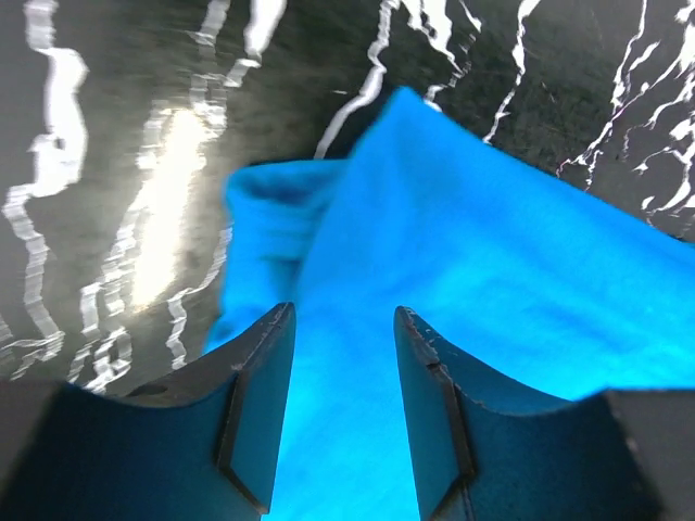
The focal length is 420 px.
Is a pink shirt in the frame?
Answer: no
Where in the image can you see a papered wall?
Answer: I can't find the papered wall in this picture.
